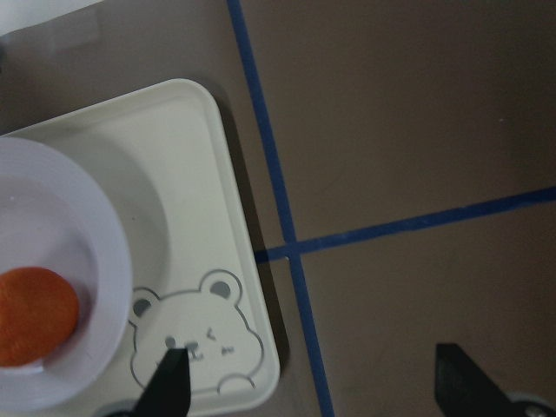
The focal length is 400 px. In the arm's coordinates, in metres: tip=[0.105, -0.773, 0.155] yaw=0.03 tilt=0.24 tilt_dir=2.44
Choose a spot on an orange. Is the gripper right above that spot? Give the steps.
Orange: pixel (39, 304)
Where the gripper would land: (333, 292)
Offset right in the picture ≈ -0.211 m
Offset up in the picture ≈ -0.002 m
Picture right, in the arm's axes = (cos(yaw), sin(yaw)) = (cos(0.03), sin(0.03)) = (1.000, 0.030)
Picture up, in the arm's axes = (-sin(yaw), cos(yaw)) = (-0.030, 1.000)
Move = offset right · picture right + offset up · picture up = -0.211 · (1.000, 0.030) + (-0.002) · (-0.030, 1.000) = (-0.211, -0.008) m
New position = tip + move = (0.105, -0.773) + (-0.211, -0.008) = (-0.106, -0.781) m
Length of the move = √((-0.211)² + (-0.008)²) = 0.211 m
Lined up (within 0.02 m)? 0.211 ≥ 0.02, so no
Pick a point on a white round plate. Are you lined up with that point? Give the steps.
White round plate: pixel (61, 226)
Where the gripper would land: (333, 292)
Offset right in the picture ≈ -0.228 m
Offset up in the picture ≈ 0.056 m
Picture right, in the arm's axes = (cos(yaw), sin(yaw)) = (cos(0.03), sin(0.03)) = (1.000, 0.030)
Picture up, in the arm's axes = (-sin(yaw), cos(yaw)) = (-0.030, 1.000)
Move = offset right · picture right + offset up · picture up = -0.228 · (1.000, 0.030) + 0.056 · (-0.030, 1.000) = (-0.230, 0.049) m
New position = tip + move = (0.105, -0.773) + (-0.230, 0.049) = (-0.125, -0.724) m
Length of the move = √((-0.230)² + 0.049²) = 0.235 m
Lined up (within 0.02 m)? 0.235 ≥ 0.02, so no
